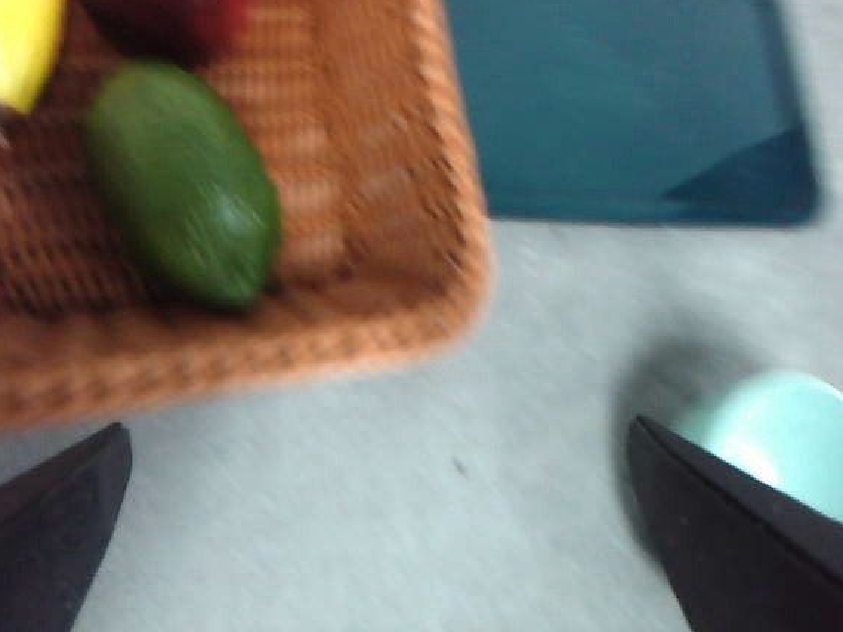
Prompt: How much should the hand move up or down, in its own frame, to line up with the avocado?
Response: up by 2.8 cm

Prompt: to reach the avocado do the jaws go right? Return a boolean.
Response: false

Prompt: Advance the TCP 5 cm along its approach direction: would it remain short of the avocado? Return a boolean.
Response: true

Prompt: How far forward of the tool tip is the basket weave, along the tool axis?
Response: 10.7 cm

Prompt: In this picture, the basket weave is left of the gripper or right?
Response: left

